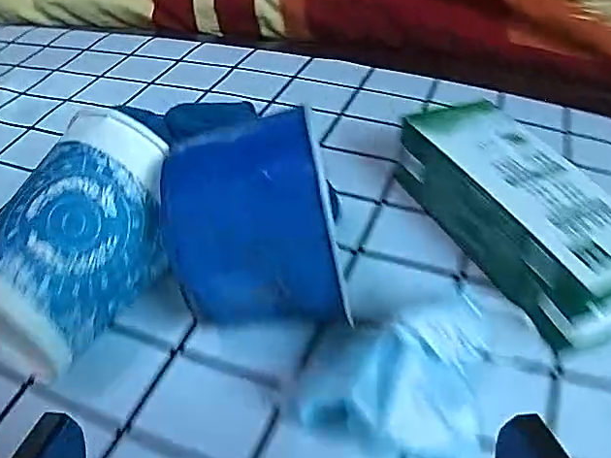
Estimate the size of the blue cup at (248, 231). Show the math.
Real span: about 6.4 cm
Edges: (231, 128), (264, 320)
Span in pixels = sqrt((264 - 231)^2 + (320 - 128)^2) = 195 px
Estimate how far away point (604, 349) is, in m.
0.21
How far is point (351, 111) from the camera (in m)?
0.35
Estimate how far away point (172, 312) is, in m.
0.23
